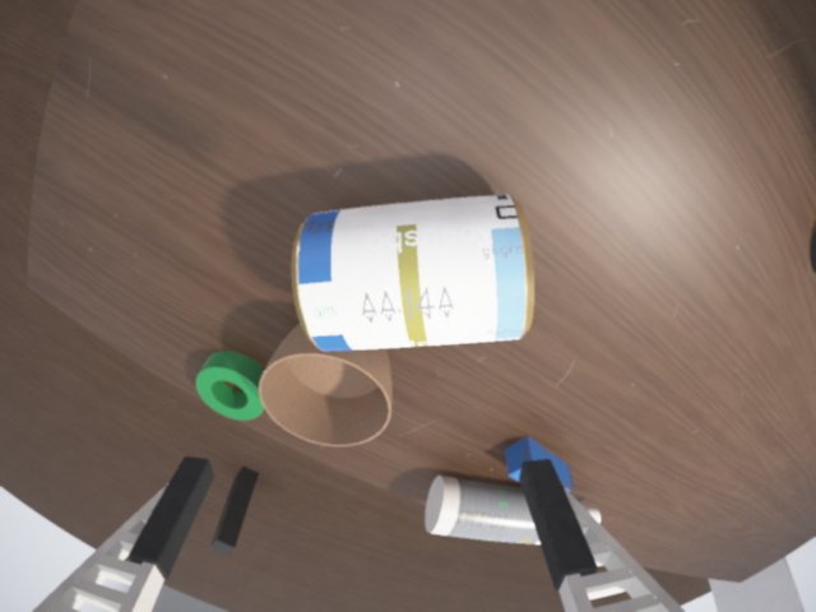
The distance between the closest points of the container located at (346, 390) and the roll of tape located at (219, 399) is 2.1 cm.
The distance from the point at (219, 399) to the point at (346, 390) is 10.7 cm.
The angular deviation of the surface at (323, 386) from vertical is 88°.
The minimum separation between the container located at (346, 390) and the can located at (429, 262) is 0.7 cm.
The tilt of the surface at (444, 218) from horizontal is 70°.
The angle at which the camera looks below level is 56°.
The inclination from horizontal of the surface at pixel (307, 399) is 80°.
